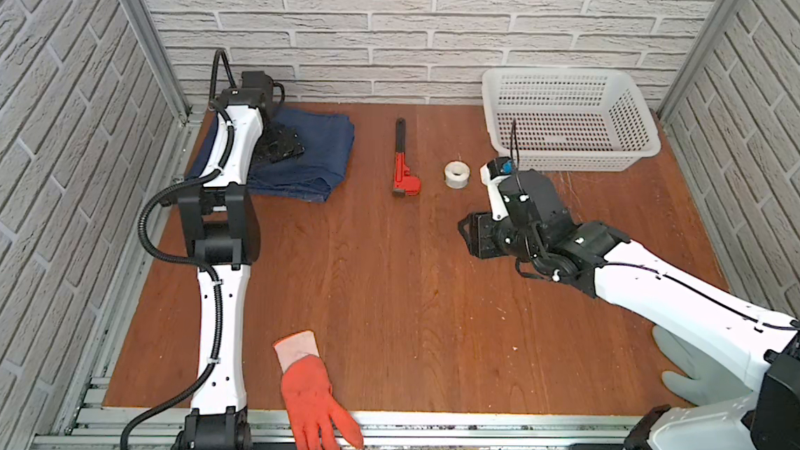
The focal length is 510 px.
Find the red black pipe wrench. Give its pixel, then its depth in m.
(405, 183), 1.089 m
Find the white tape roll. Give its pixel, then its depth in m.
(458, 175), 1.099 m
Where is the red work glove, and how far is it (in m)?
(318, 420), 0.785 m
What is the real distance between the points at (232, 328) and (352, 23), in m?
0.68
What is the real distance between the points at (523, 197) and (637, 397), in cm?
46.3
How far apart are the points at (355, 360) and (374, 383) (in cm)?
5.1
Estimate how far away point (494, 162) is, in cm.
76.3
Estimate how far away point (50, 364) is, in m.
0.81
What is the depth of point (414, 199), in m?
1.08
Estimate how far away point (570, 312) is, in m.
0.92
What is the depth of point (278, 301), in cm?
93.0
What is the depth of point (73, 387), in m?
0.87
